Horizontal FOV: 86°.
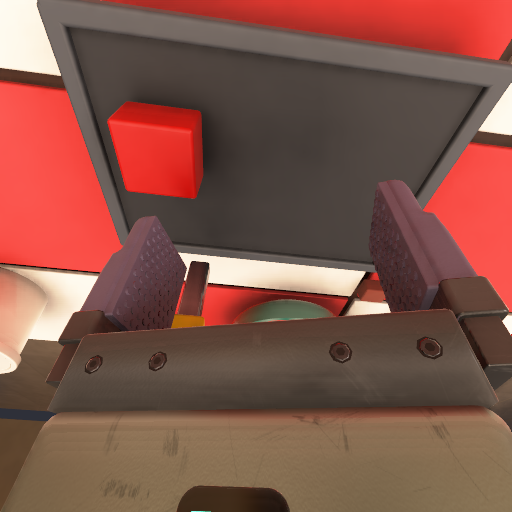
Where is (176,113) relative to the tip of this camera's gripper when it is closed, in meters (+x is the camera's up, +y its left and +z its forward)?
(0.061, 0.045, 0.009)

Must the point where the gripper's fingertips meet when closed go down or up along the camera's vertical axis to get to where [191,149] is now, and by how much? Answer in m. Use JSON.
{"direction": "up", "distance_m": 0.041}

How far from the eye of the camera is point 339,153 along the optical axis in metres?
0.166

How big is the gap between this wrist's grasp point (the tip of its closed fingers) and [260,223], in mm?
79

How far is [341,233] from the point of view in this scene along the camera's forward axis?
8.40 inches

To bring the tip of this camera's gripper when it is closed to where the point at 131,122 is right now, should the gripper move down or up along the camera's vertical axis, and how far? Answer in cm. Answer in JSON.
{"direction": "up", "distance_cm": 5.1}

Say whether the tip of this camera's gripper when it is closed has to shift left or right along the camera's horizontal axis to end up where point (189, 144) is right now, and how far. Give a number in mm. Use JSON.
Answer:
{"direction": "left", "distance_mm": 37}

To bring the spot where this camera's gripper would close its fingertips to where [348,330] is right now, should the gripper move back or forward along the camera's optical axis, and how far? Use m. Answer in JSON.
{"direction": "back", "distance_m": 0.068}

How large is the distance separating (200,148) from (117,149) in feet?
0.138

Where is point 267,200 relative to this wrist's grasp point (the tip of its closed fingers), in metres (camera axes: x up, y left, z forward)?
(0.028, -0.003, 0.063)

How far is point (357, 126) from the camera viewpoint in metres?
0.155

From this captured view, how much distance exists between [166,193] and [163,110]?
0.042 meters

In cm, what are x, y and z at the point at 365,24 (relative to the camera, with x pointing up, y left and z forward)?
(12.6, -6.0, 15.0)

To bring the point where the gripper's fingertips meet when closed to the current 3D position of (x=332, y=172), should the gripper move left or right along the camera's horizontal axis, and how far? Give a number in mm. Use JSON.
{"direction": "right", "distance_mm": 44}

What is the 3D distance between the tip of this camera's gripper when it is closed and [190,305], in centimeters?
7.5

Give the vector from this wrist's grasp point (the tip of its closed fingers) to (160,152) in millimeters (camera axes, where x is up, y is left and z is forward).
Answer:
(40, 53, 7)

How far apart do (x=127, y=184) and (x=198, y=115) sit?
54 millimetres

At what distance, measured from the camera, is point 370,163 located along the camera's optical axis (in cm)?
17.0

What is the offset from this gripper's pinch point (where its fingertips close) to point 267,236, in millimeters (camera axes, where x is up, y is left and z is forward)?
(4, -4, 88)

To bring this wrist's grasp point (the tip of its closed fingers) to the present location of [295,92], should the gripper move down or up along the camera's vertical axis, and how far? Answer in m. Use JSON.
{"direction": "up", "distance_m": 0.074}
